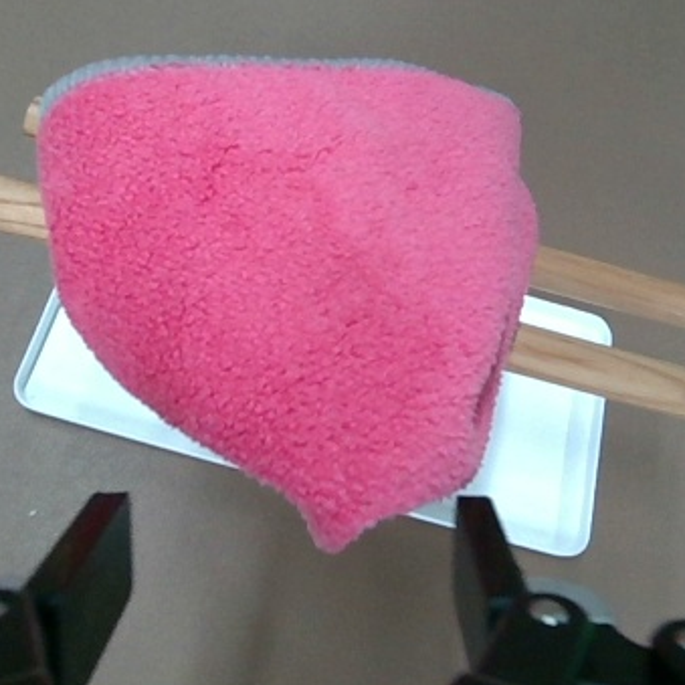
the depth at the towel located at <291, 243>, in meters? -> 0.160 meters.
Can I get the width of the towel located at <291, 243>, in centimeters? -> 9.8 centimeters.
